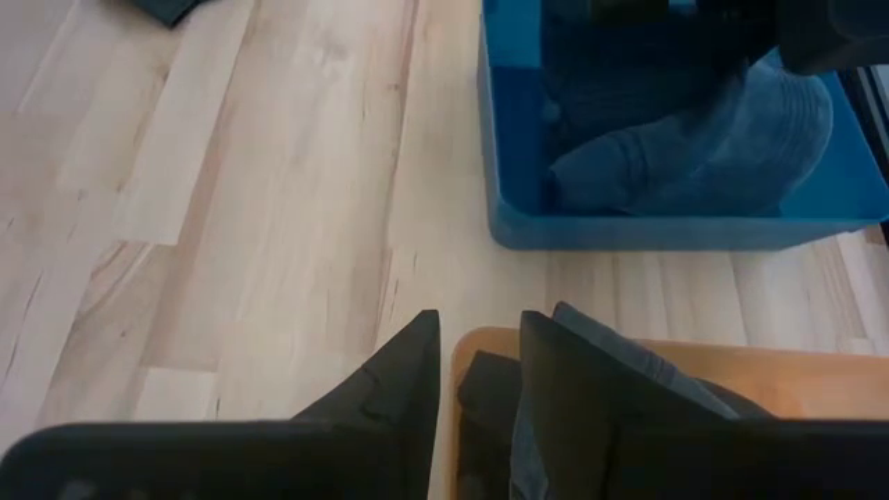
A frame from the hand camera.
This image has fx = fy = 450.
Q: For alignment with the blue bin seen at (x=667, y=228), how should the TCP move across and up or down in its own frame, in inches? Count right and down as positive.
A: 5.3, 1.2
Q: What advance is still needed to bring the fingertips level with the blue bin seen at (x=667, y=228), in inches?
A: 7.1
